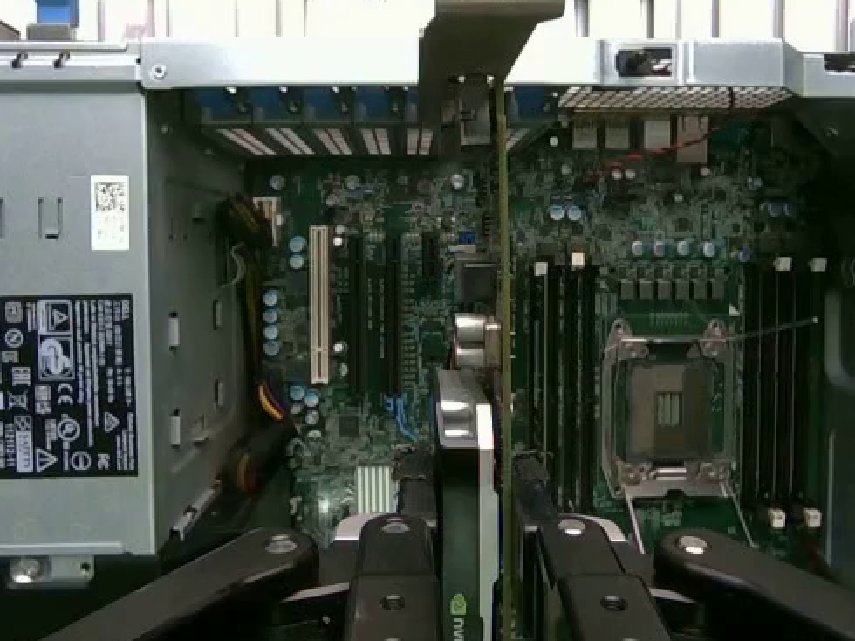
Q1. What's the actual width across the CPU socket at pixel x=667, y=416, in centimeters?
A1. 7.6 centimeters.

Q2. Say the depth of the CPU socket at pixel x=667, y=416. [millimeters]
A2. 389 millimeters.

